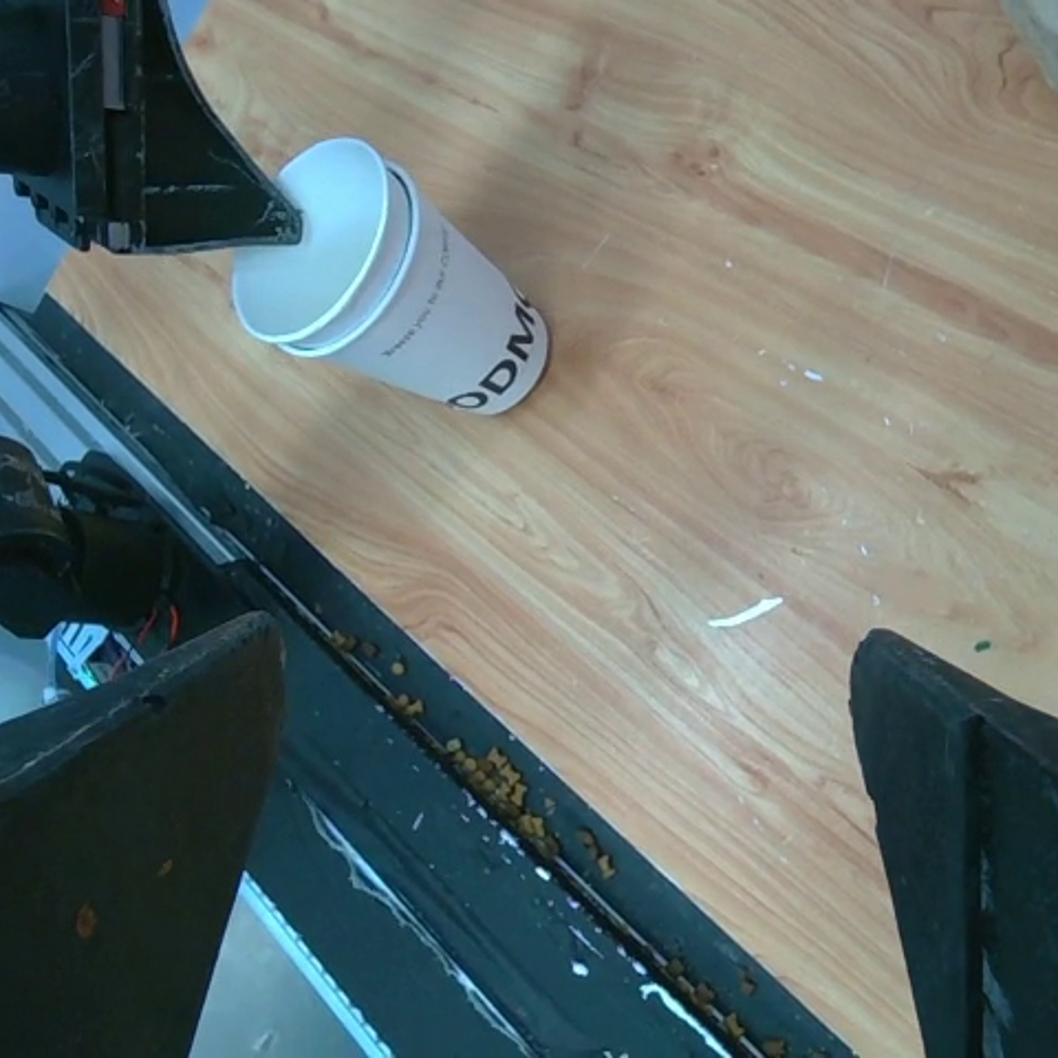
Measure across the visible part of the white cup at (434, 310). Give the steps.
Actual size ≈ 12.5 cm
Endpoints: (304, 236), (543, 372)
Apparent size = √((543 − 304)² + (372 − 236)²) = 275 px
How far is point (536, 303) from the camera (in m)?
0.48
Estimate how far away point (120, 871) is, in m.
0.10
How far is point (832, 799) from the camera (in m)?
0.38
